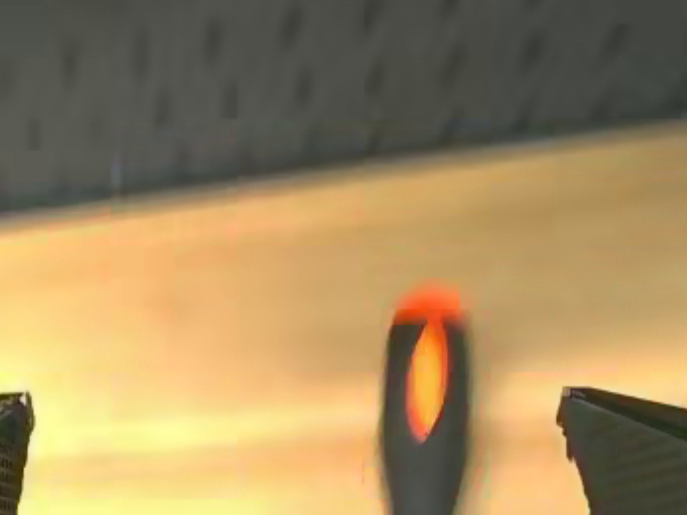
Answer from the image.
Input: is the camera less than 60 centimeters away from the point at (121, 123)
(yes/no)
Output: Yes
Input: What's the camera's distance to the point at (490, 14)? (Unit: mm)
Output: 248 millimeters
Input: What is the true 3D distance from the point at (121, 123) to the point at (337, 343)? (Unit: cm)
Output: 11.0 centimeters
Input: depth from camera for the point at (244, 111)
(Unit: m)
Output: 0.273 meters
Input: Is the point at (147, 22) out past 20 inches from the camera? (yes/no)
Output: No
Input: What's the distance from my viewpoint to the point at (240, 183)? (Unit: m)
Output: 0.298 meters
